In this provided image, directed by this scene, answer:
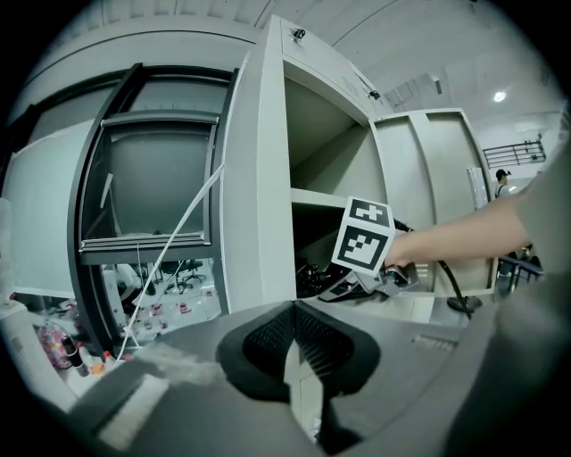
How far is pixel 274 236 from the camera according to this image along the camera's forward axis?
0.333ft

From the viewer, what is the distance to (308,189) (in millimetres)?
488

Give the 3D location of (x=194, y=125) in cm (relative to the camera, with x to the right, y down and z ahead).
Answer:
(-60.6, -68.1, 64.4)

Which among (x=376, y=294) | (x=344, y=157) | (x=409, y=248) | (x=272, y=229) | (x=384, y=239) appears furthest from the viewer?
(x=344, y=157)

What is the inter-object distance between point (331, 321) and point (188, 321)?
1.387m

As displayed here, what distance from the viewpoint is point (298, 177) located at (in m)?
0.534

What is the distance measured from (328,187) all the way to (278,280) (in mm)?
373

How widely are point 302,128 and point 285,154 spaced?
0.276 m

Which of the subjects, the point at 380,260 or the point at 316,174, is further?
the point at 316,174

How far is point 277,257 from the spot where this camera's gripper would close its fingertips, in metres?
0.037

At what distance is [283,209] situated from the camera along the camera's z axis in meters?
0.107

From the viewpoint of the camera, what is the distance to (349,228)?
144 mm

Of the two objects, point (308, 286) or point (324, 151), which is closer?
point (308, 286)

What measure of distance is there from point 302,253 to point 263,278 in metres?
0.448

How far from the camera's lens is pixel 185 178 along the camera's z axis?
65.9 centimetres

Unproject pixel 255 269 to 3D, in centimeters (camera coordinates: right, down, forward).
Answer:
(-2.9, 3.5, 11.5)

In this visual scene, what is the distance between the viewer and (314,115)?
249 millimetres

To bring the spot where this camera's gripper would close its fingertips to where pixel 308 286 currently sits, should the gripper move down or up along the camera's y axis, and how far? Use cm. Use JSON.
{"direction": "down", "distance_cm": 5.7}

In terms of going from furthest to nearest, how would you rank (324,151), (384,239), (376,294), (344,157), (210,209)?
1. (210,209)
2. (324,151)
3. (344,157)
4. (376,294)
5. (384,239)

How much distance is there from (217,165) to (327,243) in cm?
71.1

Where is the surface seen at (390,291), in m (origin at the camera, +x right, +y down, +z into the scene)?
(0.164, 0.100, 0.174)

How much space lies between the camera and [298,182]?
1.758 feet

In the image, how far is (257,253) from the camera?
0.099 meters

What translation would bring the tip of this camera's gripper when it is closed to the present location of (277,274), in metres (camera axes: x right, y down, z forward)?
(-0.016, -0.019, -0.010)

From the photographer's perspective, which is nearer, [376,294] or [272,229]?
[272,229]

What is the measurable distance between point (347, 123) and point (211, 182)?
45.8 centimetres

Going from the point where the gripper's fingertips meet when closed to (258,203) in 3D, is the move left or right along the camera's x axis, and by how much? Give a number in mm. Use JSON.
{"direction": "left", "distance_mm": 30}
